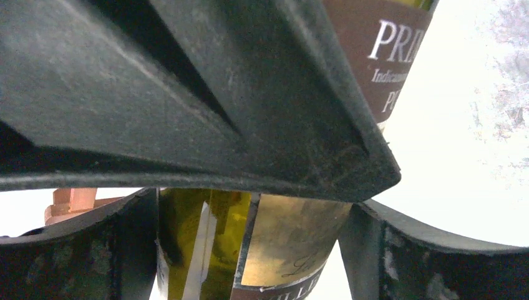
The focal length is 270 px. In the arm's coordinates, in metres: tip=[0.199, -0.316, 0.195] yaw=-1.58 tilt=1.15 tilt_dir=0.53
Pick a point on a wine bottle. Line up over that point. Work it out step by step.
Wine bottle: at (247, 242)
Going straight down, the gripper lands at: (396, 171)
Error right in the picture ≈ 0.054 m, ignoring height (the point only appears left of the landing spot because of the viewpoint)
Error up in the picture ≈ -0.011 m
Picture right, in the arm's axes = (cos(yaw), sin(yaw)) = (cos(-1.58), sin(-1.58)) = (-0.009, -1.000)
Picture up, in the arm's axes = (-sin(yaw), cos(yaw)) = (1.000, -0.009)
Move = error right × picture right + error up × picture up = 0.054 × (-0.009, -1.000) + (-0.011) × (1.000, -0.009) = (-0.011, -0.054) m
Target = tip + move = (0.199, -0.316) + (-0.011, -0.054) = (0.188, -0.370) m
Distance to move = √((-0.011)² + (-0.054)²) = 0.055 m
Lined up already (within 0.02 m)? 0.055 ≥ 0.02, so no
